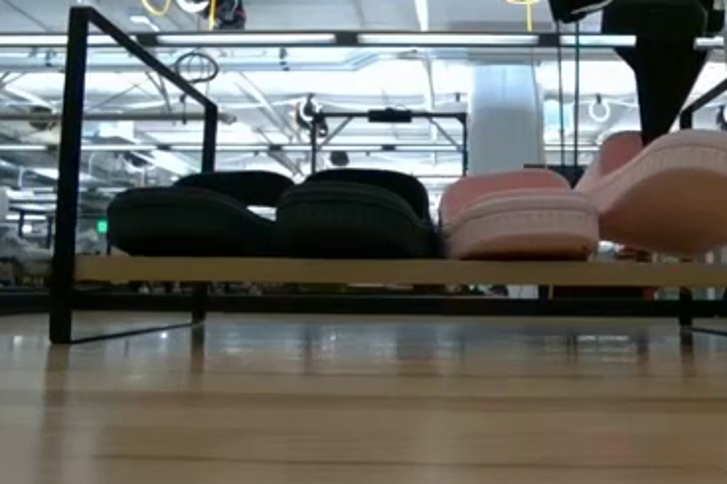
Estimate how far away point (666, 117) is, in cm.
44.3
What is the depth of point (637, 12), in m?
0.36
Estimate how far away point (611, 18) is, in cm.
36.4
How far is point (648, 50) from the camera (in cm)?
41.3
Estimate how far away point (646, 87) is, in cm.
44.0
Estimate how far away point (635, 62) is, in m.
0.43
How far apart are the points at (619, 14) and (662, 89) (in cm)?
9.4
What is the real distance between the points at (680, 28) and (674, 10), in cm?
1.0
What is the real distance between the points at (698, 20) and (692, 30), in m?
0.006
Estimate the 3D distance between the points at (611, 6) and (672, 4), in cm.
3.3
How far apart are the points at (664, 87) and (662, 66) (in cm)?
1.4
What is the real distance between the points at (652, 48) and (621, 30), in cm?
5.9
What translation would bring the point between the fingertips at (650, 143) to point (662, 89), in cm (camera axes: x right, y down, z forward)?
0.0, -3.3, -2.5
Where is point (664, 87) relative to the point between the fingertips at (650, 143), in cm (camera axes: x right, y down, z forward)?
0.1, -3.4, -2.6
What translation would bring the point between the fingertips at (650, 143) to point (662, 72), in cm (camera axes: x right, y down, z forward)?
-0.1, -4.5, -2.8
